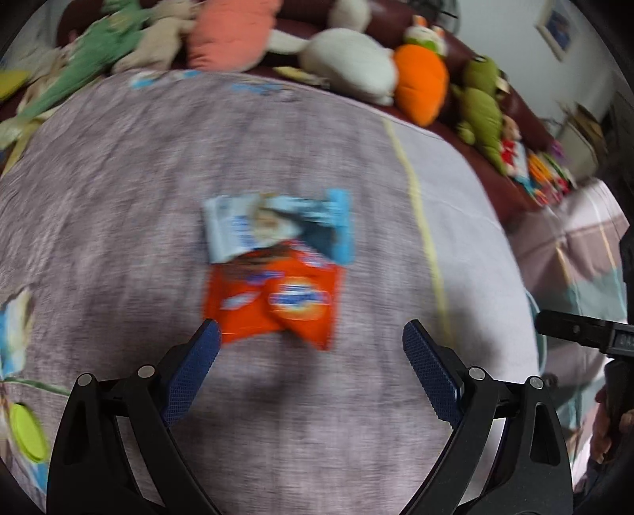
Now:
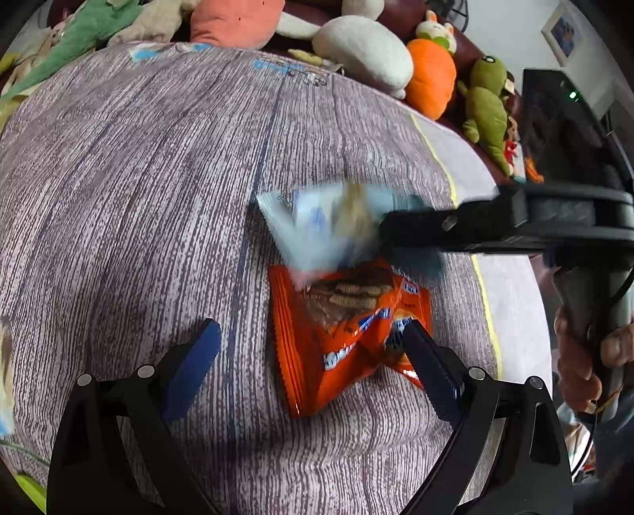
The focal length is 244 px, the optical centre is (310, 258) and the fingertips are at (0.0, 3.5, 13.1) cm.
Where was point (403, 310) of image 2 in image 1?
[305, 278]
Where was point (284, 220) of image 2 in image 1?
[217, 217]
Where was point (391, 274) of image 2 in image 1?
[291, 249]
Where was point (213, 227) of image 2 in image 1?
[181, 221]
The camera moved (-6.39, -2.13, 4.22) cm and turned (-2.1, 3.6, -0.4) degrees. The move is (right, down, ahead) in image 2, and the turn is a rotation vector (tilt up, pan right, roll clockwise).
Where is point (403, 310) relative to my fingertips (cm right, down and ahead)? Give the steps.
Same point in image 1: (305, 278)
Lens distortion: small
Without the rotation = (305, 278) rotated by (2.1, -3.6, 0.4) degrees = (290, 269)
Disparity in x = 290 - 403 = -113 px
Pixels from centre = 290 - 310 = -20 px
Depth = (focal length * move right - pixels from centre * move ahead) / disparity = (244 * (-6.39) - (-20) * 4.22) / (-113) = (-1559.16 - (-84.4)) / (-113) = -1474.76 / (-113) = 13.1 cm
Right of the camera: about 5.4 cm
Down from the camera: about 3.0 cm
From the fingertips = (right, down, depth) - fingertips = (5.4, 3.0, 13.1) - (0.0, 3.5, 13.1) = (5.4, -0.5, 0.0) cm
Would the fingertips close on that exact spot? no
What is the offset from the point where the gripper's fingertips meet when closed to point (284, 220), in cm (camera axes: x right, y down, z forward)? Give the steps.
Same point in image 1: (217, 217)
Lens distortion: too large to triangulate
Depth: about 12.8 cm
Right of the camera = (x - centre x) * depth / focal length = (284 - 310) * 12.8 / 244 = -1.4 cm
Down from the camera = (y - centre y) * depth / focal length = (220 - 258) * 12.8 / 244 = -2.0 cm
From the fingertips = (right, down, depth) - fingertips = (-1.4, -2.0, 12.8) - (0.0, 3.5, 13.1) = (-1.4, -5.5, -0.3) cm
Would the fingertips close on that exact spot? no
